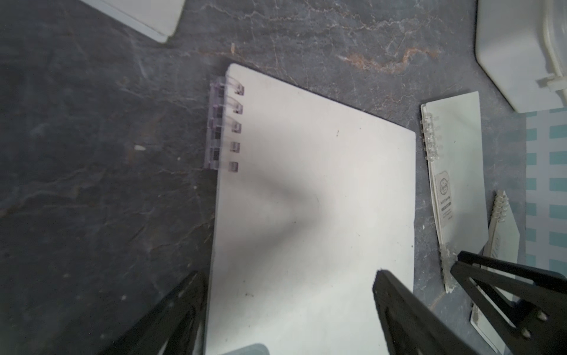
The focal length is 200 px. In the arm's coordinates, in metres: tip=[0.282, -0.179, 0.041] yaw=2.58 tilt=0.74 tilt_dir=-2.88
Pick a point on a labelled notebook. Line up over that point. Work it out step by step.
Labelled notebook: pixel (314, 163)
Where the gripper would land: (263, 265)
Gap right in the image: about 0.037 m
Gap up in the image: about 0.058 m
Image right, in the arm's axes = (cos(yaw), sin(yaw)) = (cos(2.58), sin(2.58)) = (-0.846, 0.533)
Image up, in the arm's axes = (-sin(yaw), cos(yaw)) = (-0.533, -0.846)
Move = gap right * image right + gap up * image up = 0.037 * (-0.846, 0.533) + 0.058 * (-0.533, -0.846) = (-0.062, -0.029) m
Target = tip + move = (0.282, -0.179) + (-0.062, -0.029) = (0.220, -0.208) m
Distance to move = sqrt((-0.062)^2 + (-0.029)^2) = 0.068 m
Lined up already (within 0.02 m)? 0.068 >= 0.02, so no
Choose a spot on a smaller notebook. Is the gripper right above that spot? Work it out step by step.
Smaller notebook: pixel (503, 244)
Where the gripper would land: (263, 265)
Gap right in the image: about 0.438 m
Gap up in the image: about -0.054 m (measured parallel to the ground, though from here the point appears above the landing spot)
Image right, in the arm's axes = (cos(yaw), sin(yaw)) = (cos(2.58), sin(2.58)) = (-0.846, 0.533)
Image up, in the arm's axes = (-sin(yaw), cos(yaw)) = (-0.533, -0.846)
Move = gap right * image right + gap up * image up = 0.438 * (-0.846, 0.533) + (-0.054) * (-0.533, -0.846) = (-0.342, 0.279) m
Target = tip + move = (0.282, -0.179) + (-0.342, 0.279) = (-0.060, 0.100) m
Distance to move = sqrt((-0.342)^2 + 0.279^2) = 0.441 m
Lined up (within 0.02 m)? 0.441 >= 0.02, so no
